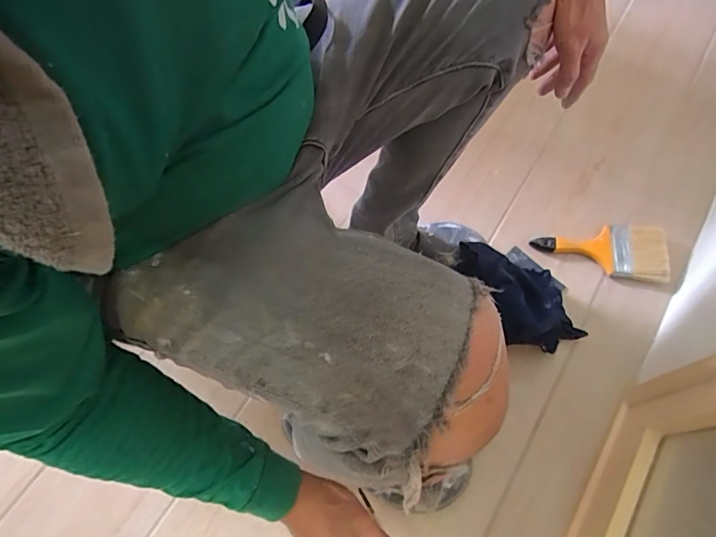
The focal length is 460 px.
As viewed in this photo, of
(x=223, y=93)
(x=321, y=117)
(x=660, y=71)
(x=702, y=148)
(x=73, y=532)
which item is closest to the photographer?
(x=223, y=93)

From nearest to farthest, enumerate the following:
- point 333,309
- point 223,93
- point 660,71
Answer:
point 333,309, point 223,93, point 660,71

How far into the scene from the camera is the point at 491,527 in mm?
660

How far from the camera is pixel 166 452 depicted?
0.381 meters

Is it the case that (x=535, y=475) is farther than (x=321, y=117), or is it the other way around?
(x=535, y=475)

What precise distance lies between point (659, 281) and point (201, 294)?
2.503 ft

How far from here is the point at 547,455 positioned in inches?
27.21

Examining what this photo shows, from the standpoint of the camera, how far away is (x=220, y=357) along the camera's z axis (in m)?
0.321

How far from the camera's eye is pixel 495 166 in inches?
34.68

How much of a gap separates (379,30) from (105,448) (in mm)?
464

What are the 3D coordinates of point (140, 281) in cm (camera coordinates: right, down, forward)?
(-17.1, 1.0, 36.0)

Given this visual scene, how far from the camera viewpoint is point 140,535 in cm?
65.9

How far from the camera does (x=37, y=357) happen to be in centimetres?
27.2

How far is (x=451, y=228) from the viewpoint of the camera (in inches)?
31.46

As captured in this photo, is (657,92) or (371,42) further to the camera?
(657,92)

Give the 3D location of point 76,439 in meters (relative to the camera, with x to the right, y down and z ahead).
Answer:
(-0.212, 0.128, 0.346)

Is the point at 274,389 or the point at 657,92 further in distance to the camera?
the point at 657,92

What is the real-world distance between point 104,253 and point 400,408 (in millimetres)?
171

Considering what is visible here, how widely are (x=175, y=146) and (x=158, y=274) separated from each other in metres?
0.108

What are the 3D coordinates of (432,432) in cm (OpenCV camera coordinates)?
(4.3, 9.4, 26.5)

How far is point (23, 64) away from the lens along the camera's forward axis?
14.4 cm

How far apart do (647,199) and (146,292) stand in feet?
2.849

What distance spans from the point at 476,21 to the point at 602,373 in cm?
55.3
